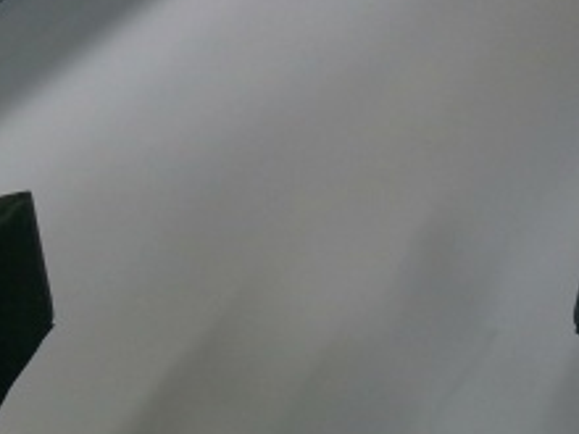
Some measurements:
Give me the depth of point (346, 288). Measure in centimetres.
14.3
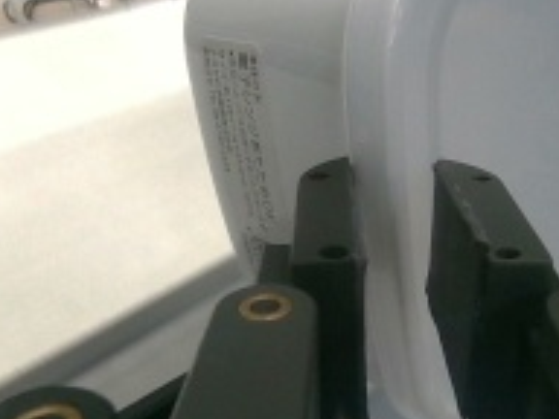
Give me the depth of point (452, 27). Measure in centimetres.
11.8
